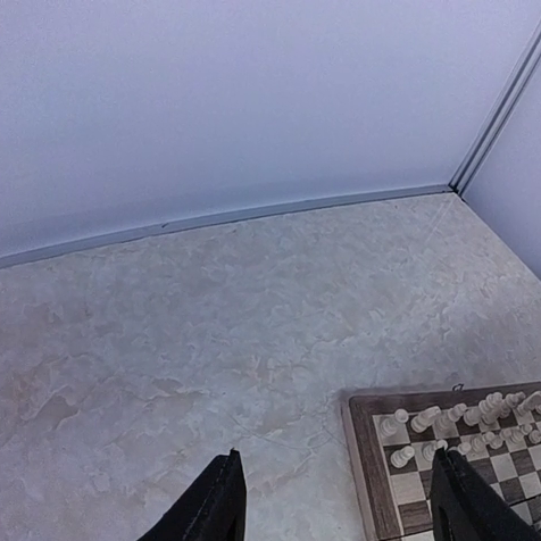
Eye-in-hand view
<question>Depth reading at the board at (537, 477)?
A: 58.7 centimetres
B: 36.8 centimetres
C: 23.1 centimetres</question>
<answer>B</answer>
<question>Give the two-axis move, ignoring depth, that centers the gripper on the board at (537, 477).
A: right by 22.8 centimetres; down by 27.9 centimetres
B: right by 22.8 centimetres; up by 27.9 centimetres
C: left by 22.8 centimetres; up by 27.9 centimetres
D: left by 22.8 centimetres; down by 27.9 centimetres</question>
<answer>A</answer>
